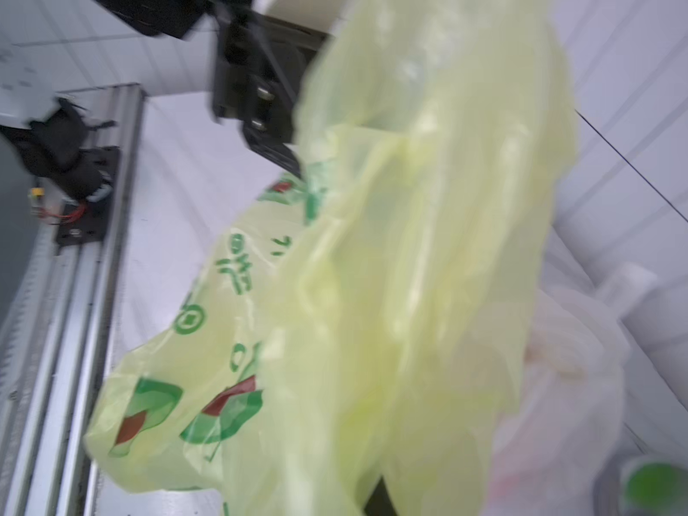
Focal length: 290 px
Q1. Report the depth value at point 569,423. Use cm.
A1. approx. 26.7 cm

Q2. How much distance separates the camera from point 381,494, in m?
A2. approx. 0.065 m

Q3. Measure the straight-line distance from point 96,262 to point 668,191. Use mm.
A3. approx. 791 mm

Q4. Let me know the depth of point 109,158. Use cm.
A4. approx. 52.5 cm

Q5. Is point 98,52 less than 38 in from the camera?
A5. yes

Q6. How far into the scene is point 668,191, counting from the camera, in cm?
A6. approx. 36.2 cm

